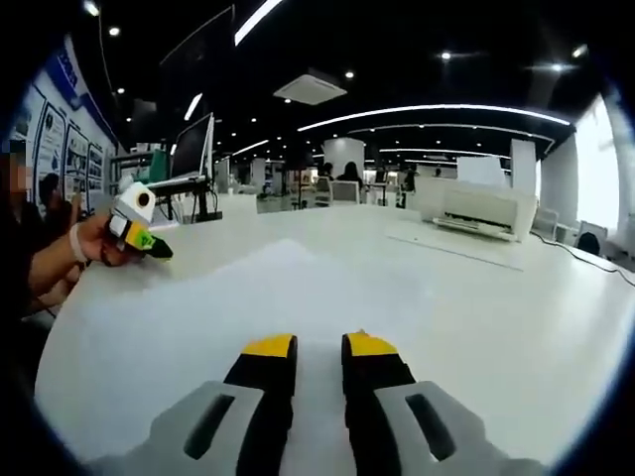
Q: Please give distance of point (368,330) from the white printer at pixel (481,203).
A: 61.0 cm
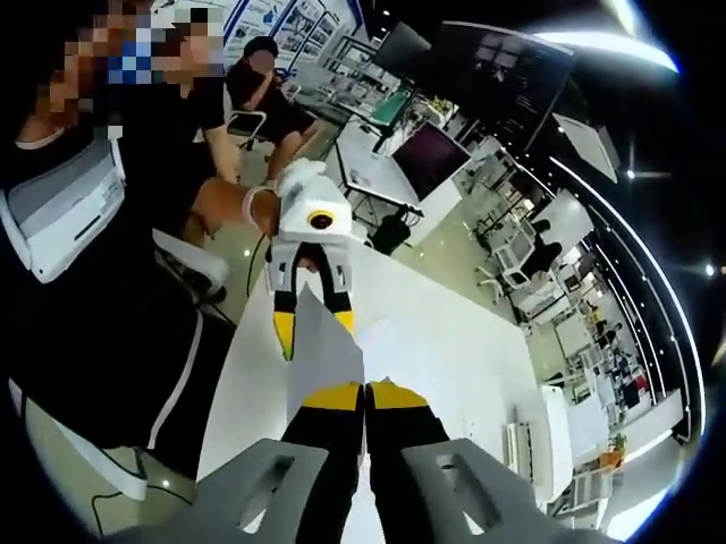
Q: Please give distance of the table at pixel (455,363) from point (547,330).
A: 485.6 cm
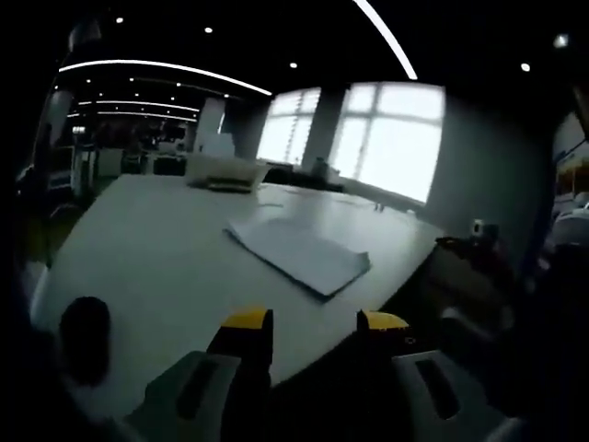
Q: Please give distance of point (239,282) from the pale box at pixel (224,171).
A: 77.7 cm
